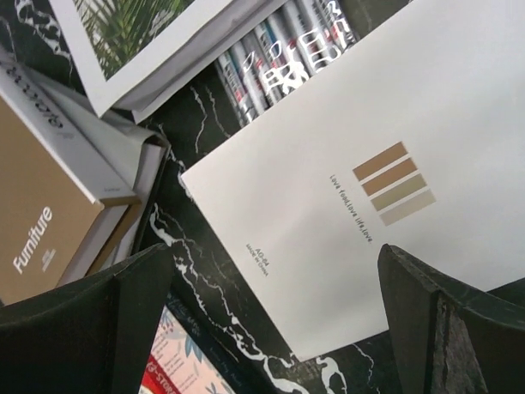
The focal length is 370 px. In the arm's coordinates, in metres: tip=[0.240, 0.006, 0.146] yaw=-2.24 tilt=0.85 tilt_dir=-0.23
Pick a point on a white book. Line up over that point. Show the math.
White book: at (444, 150)
Going straight down, the gripper lands at: (336, 223)
Gap right in the image ≈ 0.059 m
Gap up in the image ≈ 0.043 m
Image right, in the arm's axes = (cos(yaw), sin(yaw)) = (cos(-2.24), sin(-2.24)) = (-0.620, -0.784)
Image up, in the arm's axes = (-sin(yaw), cos(yaw)) = (0.784, -0.620)
Move = gap right × image right + gap up × image up = 0.059 × (-0.620, -0.784) + 0.043 × (0.784, -0.620) = (-0.003, -0.073) m
Goal = tip + move = (0.240, 0.006) + (-0.003, -0.073) = (0.237, -0.067) m
Distance to move = √((-0.003)² + (-0.073)²) = 0.073 m
Lined up before moving (within 0.02 m)? 0.073 ≥ 0.02, so no
